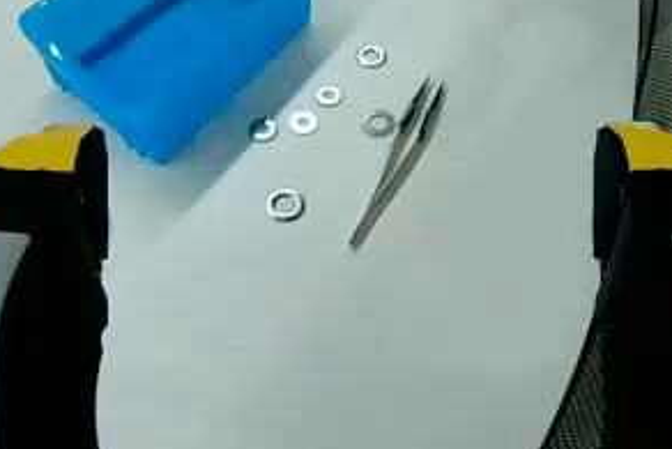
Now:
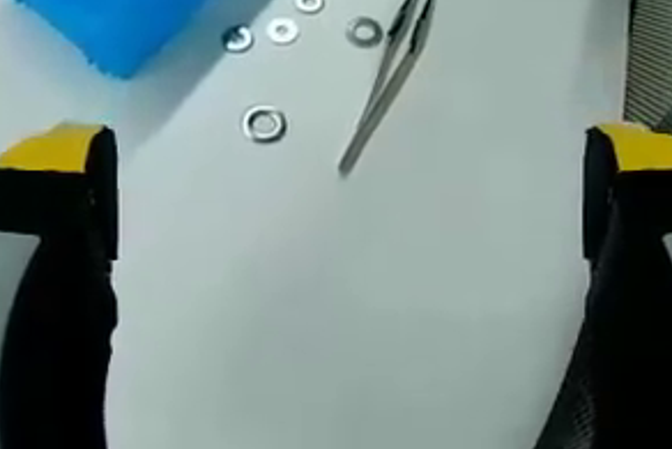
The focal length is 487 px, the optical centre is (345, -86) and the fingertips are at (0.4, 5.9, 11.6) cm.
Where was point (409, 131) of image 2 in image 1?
[423, 209]
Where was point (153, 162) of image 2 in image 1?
[183, 236]
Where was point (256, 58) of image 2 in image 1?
[280, 147]
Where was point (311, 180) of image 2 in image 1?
[327, 255]
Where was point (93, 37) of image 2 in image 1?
[133, 126]
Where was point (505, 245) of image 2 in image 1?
[514, 315]
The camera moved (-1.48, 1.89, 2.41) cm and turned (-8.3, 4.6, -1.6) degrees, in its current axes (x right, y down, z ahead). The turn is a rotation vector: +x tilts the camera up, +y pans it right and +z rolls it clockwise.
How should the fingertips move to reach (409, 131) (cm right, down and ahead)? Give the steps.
Same point in image 1: (423, 209)
Lens distortion: too large to triangulate
Depth: about 20.4 cm
Right of the camera: about 2.9 cm
Down from the camera: about 9.8 cm
Offset = (right, down, depth) - fingertips = (2.9, 9.8, 20.4) - (0.4, 5.9, 11.6) = (2.5, 3.9, 8.8) cm
Between the fingers? no
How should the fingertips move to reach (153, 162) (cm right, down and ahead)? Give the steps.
Same point in image 1: (183, 236)
Lens distortion: too large to triangulate
Depth: about 17.6 cm
Right of the camera: about -8.2 cm
Down from the camera: about 10.5 cm
Offset = (right, down, depth) - fingertips = (-8.2, 10.5, 17.6) - (0.4, 5.9, 11.6) = (-8.6, 4.6, 6.0) cm
Between the fingers? no
